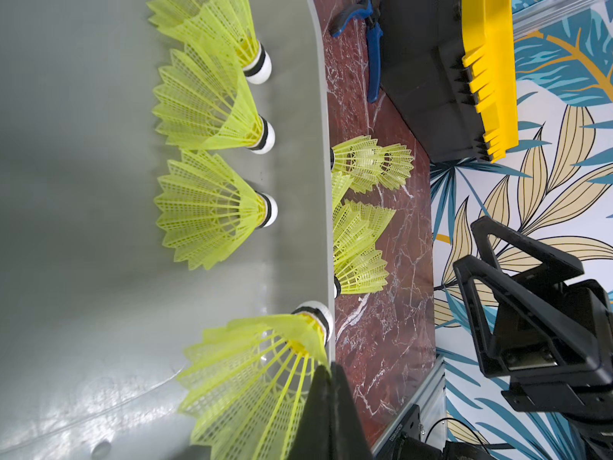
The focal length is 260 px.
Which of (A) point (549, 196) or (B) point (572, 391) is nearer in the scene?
(B) point (572, 391)

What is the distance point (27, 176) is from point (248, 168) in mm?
121

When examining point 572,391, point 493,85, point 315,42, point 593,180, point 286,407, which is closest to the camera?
point 286,407

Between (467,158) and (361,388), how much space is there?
0.569m

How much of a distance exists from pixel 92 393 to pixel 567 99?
0.821m

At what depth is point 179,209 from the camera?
173 mm

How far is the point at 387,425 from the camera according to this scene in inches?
15.52

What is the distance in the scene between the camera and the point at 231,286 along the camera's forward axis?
0.202 metres

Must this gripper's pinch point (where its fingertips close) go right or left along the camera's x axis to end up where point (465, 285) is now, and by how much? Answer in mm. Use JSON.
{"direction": "right", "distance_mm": 103}

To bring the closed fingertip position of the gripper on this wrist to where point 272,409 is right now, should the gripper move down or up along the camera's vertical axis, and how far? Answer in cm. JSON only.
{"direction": "down", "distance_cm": 2.8}

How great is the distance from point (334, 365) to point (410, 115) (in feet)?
1.618

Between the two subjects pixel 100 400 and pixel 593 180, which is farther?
pixel 593 180

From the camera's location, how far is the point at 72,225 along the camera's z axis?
0.139 metres

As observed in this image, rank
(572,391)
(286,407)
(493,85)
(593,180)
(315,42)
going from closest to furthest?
1. (286,407)
2. (572,391)
3. (315,42)
4. (493,85)
5. (593,180)

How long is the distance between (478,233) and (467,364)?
1.862 ft

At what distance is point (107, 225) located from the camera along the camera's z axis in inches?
5.87

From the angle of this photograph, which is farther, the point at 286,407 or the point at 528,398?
the point at 528,398

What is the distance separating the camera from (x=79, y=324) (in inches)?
5.50

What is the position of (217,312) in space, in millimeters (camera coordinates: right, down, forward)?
(-63, 56, 192)

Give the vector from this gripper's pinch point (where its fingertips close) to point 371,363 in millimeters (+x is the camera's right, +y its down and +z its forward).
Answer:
(86, 130, 269)

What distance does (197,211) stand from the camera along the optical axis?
0.583ft

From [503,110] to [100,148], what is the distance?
0.541m

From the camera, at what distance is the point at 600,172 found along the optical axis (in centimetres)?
45.8

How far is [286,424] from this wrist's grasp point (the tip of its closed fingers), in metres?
0.040

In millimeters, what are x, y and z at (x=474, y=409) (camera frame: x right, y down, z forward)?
(414, 412, 596)

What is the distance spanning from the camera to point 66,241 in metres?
0.138

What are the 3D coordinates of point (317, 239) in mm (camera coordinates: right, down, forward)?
(10, 7, 202)
